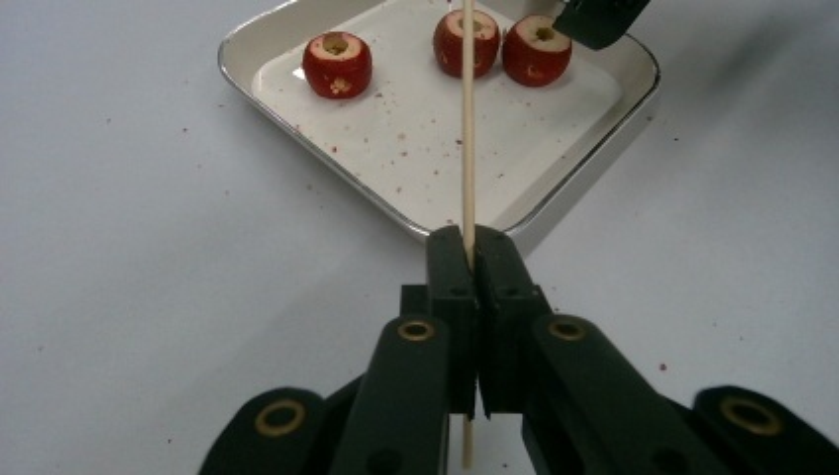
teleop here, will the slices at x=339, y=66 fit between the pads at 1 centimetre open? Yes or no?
No.
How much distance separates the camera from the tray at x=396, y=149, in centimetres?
Around 17 centimetres.
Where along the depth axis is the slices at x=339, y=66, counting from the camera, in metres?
Around 0.17 metres.
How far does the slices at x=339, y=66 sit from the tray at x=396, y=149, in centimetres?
Just about 4 centimetres.
